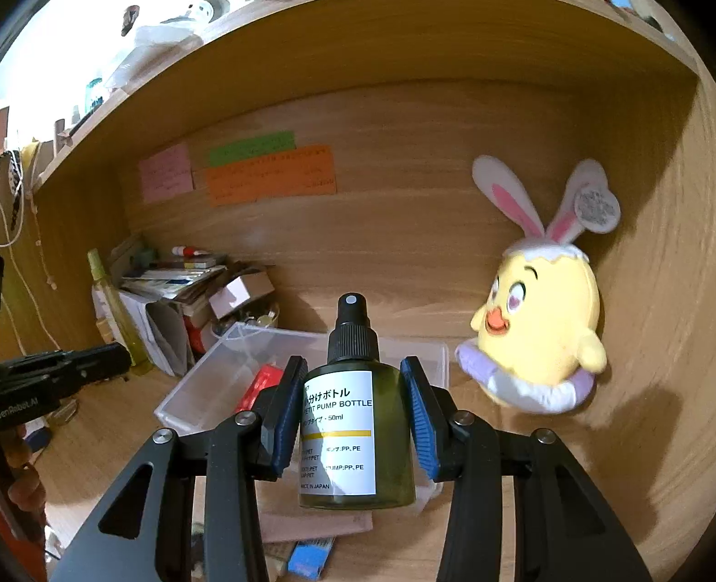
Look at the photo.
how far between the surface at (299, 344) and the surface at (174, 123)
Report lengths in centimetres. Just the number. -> 32.6
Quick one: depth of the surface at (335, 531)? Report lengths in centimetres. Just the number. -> 16.2
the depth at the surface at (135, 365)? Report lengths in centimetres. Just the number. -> 35.3
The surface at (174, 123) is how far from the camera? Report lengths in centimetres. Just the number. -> 25.2
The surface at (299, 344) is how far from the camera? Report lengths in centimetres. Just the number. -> 32.4
